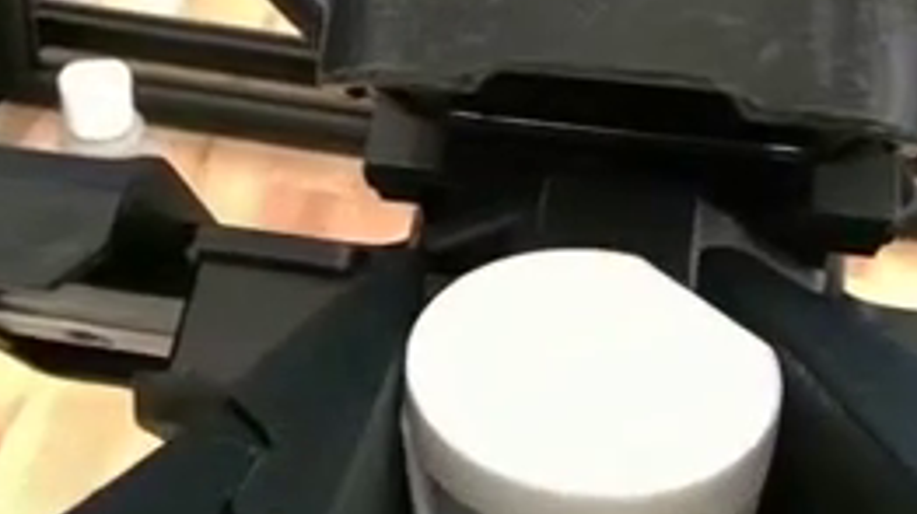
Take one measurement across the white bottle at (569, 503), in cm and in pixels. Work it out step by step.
Actual size ≈ 2.3 cm
Opposite edges: (414, 503), (754, 503)
Size in pixels = 754 − 414 = 340 px
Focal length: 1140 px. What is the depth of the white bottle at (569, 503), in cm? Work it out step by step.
Distance = focal length × actual size / size in pixels = 1140 × 2.3 / 340 = 7.7 cm
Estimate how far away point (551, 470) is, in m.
0.072
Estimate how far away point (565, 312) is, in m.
0.084
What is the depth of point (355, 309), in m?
0.090
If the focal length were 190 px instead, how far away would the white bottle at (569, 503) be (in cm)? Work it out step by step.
Distance = focal length × actual size / size in pixels = 190 × 2.3 / 340 = 1.3 cm
